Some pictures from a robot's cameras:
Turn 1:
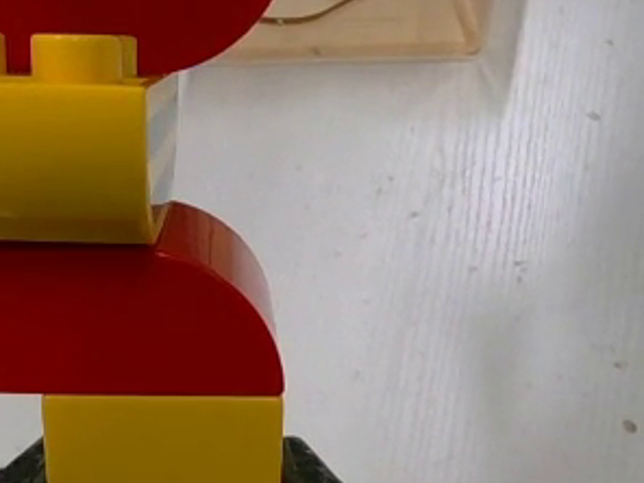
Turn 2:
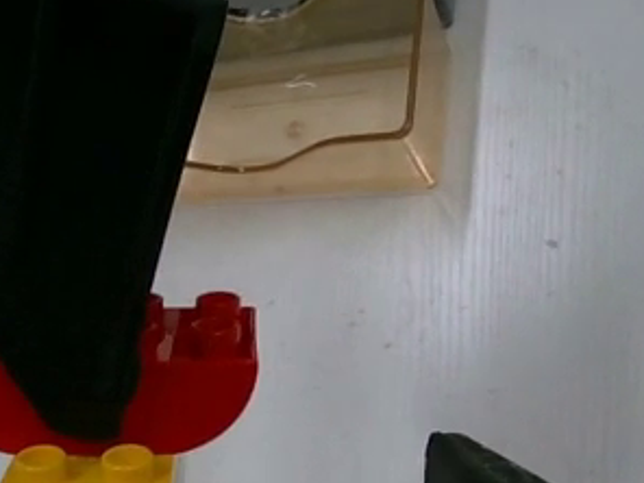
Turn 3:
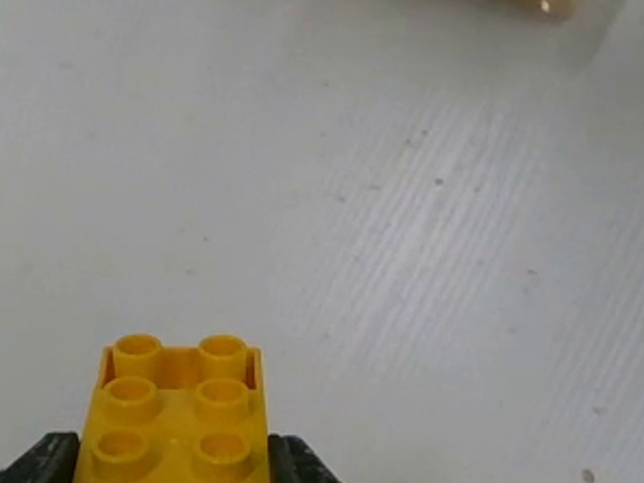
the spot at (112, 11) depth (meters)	0.394
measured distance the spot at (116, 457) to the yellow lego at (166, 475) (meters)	0.008
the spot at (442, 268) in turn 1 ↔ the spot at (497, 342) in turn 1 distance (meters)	0.040
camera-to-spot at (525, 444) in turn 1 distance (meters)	0.349
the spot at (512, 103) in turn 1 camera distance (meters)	0.394
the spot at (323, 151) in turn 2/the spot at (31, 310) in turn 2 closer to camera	spot at (31, 310) in turn 2
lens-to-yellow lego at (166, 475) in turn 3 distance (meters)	0.127
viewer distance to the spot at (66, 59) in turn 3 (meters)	0.393
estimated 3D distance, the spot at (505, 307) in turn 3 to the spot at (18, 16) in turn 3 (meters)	0.259
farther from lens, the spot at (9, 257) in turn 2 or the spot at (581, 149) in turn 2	spot at (581, 149) in turn 2
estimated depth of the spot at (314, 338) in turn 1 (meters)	0.391
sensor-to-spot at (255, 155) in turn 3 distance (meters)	0.368
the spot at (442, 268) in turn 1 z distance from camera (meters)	0.382
